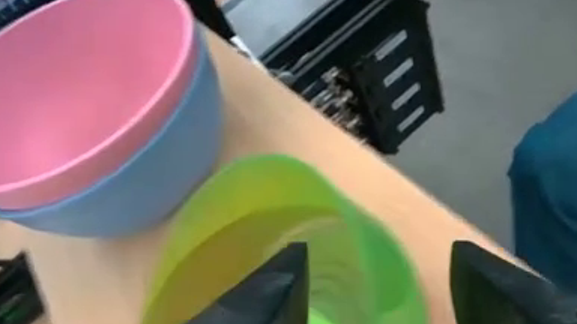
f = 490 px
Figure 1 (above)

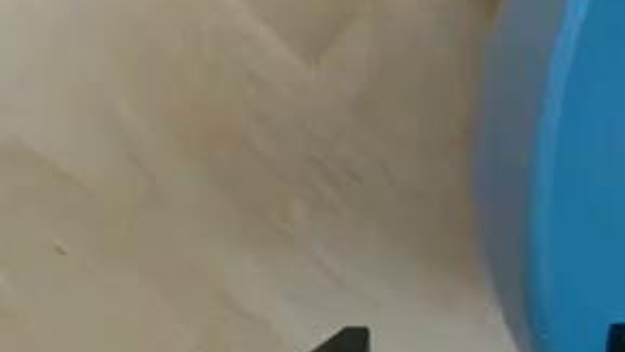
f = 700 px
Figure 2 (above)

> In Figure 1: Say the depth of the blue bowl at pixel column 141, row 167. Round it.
0.24 meters
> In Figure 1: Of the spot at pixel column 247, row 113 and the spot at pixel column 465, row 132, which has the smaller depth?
the spot at pixel column 247, row 113
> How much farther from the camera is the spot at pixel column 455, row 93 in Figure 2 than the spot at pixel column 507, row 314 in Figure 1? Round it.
0.07 meters
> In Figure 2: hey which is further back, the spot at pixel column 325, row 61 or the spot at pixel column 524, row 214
the spot at pixel column 325, row 61
